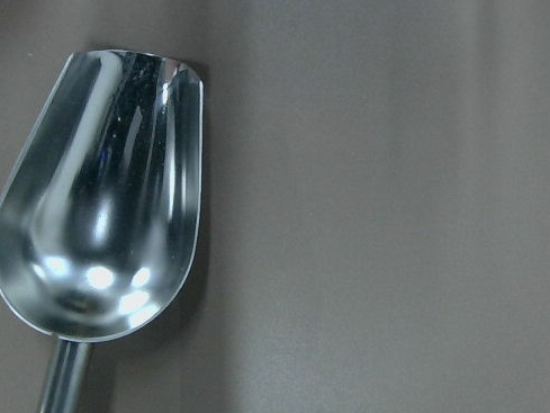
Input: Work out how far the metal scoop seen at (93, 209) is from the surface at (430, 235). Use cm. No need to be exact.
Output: 17
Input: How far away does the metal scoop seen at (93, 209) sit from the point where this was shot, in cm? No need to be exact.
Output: 25
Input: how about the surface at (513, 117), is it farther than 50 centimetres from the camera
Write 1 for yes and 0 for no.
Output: 0
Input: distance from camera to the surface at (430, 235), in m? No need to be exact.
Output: 0.28
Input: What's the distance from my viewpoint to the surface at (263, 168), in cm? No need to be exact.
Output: 28
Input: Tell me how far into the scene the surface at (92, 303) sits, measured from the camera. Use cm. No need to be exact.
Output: 25
